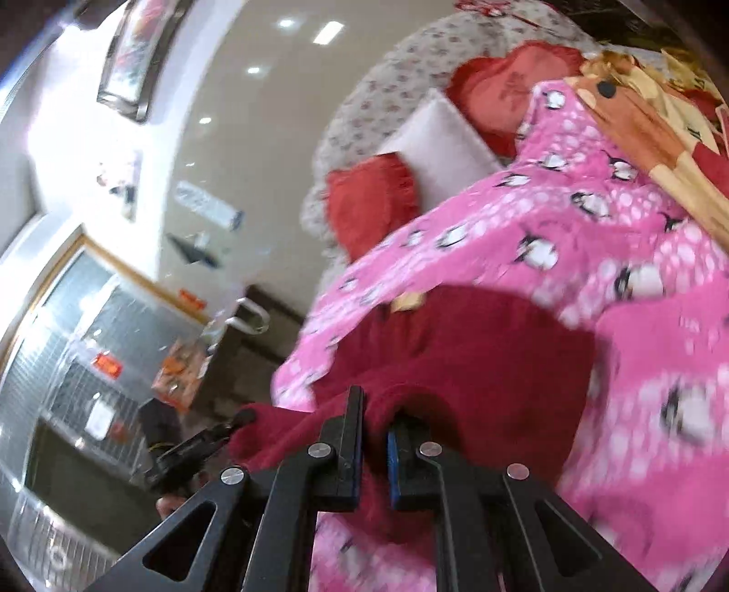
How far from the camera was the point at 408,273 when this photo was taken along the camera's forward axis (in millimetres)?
383

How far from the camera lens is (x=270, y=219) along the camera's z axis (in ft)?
4.868

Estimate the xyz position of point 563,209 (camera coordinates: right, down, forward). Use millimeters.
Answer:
(200, -115, 216)

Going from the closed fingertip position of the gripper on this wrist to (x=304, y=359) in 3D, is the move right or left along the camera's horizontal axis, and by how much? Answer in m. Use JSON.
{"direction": "left", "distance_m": 0.136}

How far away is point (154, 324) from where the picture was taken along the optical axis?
2.105 metres

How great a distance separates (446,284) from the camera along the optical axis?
301 millimetres

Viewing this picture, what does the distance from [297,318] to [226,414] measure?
1050 millimetres

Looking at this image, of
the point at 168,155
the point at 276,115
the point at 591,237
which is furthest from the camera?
the point at 168,155

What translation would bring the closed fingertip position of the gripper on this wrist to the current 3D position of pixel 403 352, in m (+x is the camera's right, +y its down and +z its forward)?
(0.040, -0.003, 0.185)

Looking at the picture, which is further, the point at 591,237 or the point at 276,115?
the point at 276,115

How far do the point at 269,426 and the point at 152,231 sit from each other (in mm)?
2215

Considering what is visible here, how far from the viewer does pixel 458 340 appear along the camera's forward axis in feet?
0.838

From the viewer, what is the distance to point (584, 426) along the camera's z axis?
6.36 inches

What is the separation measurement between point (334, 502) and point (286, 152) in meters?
1.442

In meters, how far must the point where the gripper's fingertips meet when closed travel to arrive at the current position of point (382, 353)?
0.223

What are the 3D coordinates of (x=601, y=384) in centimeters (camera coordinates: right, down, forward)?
(18.8, 4.9, 16.3)

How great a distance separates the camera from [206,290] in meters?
2.115

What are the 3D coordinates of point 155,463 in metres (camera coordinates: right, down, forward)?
(-0.245, 0.163, 0.228)

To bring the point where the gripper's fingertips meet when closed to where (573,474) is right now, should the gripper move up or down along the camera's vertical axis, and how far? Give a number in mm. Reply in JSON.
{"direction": "down", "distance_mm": 79}

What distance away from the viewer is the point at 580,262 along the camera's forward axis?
190mm

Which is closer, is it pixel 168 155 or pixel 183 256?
pixel 168 155

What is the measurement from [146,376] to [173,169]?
5.811ft

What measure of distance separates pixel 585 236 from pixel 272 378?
9.291 ft

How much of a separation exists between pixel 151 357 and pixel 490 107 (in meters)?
2.867

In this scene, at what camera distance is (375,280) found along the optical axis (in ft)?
1.650

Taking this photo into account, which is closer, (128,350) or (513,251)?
(513,251)

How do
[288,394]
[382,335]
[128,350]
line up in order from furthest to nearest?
1. [128,350]
2. [288,394]
3. [382,335]
